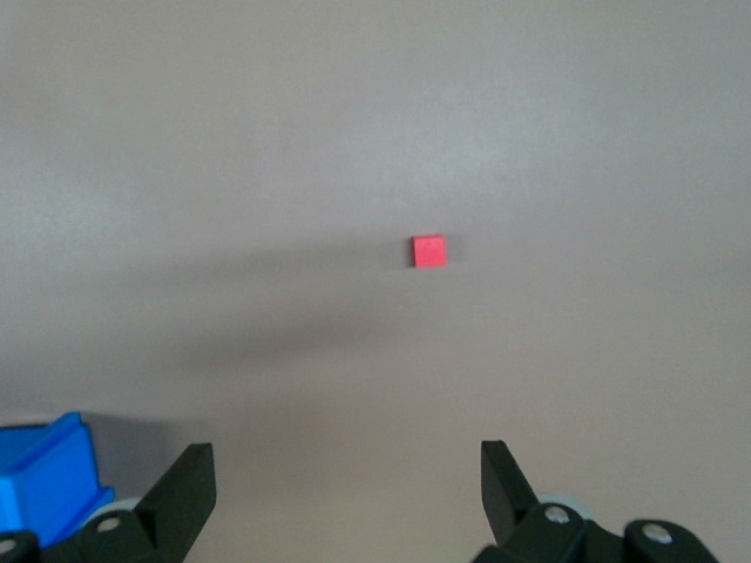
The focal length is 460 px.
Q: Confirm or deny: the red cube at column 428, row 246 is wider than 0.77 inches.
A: Yes.
